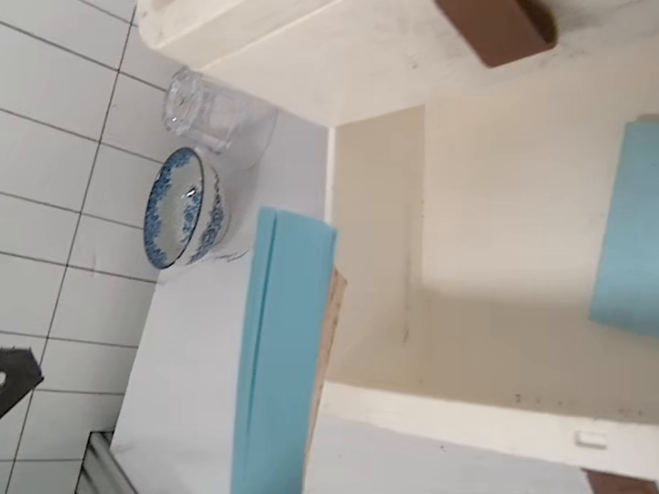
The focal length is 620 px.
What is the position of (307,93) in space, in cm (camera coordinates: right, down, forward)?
(-1.1, -6.3, 26.4)

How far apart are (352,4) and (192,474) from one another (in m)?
0.51

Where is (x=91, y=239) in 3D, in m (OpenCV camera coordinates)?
(-0.291, -0.010, 0.715)

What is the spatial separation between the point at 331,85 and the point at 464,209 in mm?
102

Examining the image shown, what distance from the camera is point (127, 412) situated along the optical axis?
720 mm

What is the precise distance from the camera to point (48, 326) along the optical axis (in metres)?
0.70

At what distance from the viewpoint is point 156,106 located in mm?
730

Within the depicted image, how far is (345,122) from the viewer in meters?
0.29

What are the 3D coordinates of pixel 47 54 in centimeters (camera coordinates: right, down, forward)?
(-31.5, -20.0, 63.8)

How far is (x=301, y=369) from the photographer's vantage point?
0.283 ft

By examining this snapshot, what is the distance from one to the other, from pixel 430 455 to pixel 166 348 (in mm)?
370

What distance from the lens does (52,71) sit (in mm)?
646

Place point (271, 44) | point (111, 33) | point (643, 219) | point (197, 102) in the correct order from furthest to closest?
1. point (111, 33)
2. point (197, 102)
3. point (643, 219)
4. point (271, 44)

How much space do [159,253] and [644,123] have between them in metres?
0.48

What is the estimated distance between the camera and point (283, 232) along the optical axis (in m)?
0.09

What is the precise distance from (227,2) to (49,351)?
2.042 ft

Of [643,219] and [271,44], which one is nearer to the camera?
[271,44]

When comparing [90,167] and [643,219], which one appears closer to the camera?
[643,219]

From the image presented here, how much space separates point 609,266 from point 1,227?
61.5 centimetres

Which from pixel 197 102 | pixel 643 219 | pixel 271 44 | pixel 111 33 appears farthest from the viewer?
pixel 111 33

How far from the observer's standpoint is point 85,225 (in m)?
0.71

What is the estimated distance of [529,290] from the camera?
288mm
